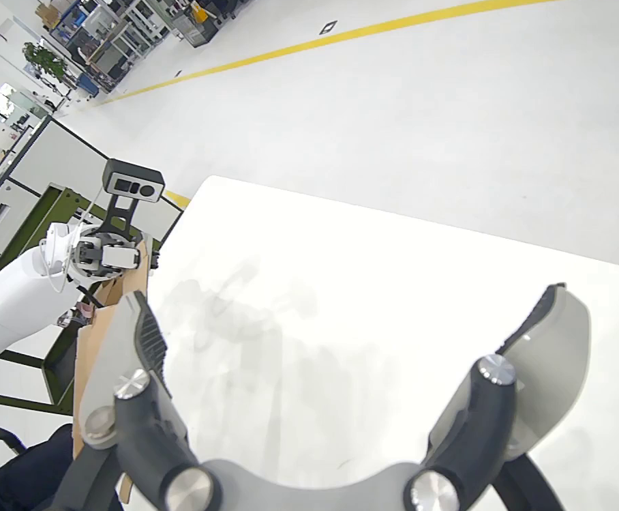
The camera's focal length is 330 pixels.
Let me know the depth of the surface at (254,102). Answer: 2.45 m.
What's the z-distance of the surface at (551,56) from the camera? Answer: 1.20 m.
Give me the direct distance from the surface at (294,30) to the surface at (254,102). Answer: 0.85 m.
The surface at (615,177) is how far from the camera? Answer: 0.86 m.
